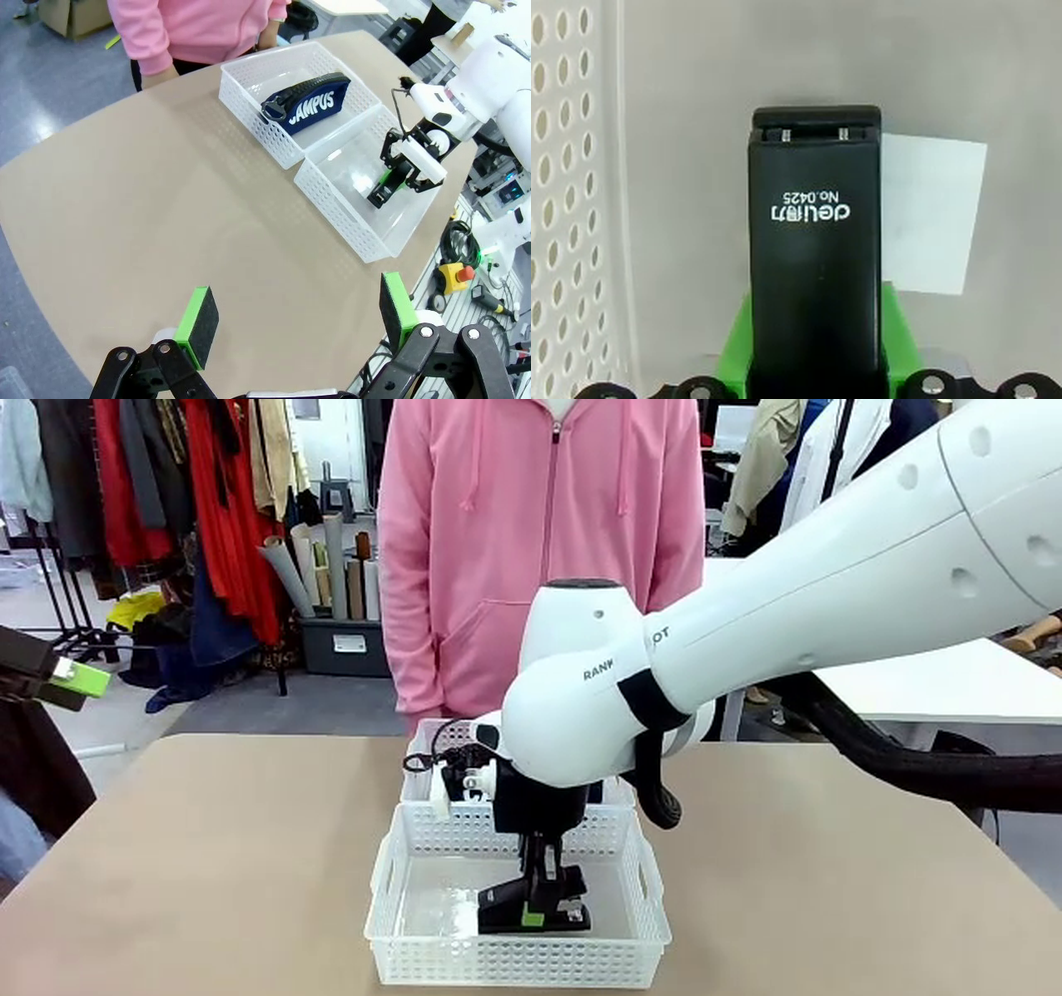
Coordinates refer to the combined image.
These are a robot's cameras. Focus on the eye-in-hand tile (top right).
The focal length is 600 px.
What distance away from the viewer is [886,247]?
0.184 m

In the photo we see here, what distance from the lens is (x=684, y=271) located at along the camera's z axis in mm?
194

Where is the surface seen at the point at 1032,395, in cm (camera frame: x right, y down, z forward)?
(4.3, 3.6, 10.1)

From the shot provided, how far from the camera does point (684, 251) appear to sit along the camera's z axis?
7.54 inches

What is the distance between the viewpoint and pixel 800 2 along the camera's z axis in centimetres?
16.0

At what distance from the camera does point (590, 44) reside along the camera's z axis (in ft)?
0.520

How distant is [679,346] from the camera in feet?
0.671

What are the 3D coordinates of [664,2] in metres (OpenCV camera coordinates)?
(-0.038, -0.056, 0.164)

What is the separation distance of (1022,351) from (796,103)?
113mm

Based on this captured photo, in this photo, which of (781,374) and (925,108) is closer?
(781,374)

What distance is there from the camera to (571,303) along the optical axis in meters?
0.169

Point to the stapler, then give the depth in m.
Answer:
(817, 240), 0.115 m

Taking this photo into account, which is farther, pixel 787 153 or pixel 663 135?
pixel 663 135

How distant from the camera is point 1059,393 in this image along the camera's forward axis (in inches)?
3.94

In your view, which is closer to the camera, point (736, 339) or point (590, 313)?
point (736, 339)

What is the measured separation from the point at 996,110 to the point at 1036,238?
44 millimetres

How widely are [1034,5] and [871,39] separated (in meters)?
0.047

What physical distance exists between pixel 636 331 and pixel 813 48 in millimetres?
115
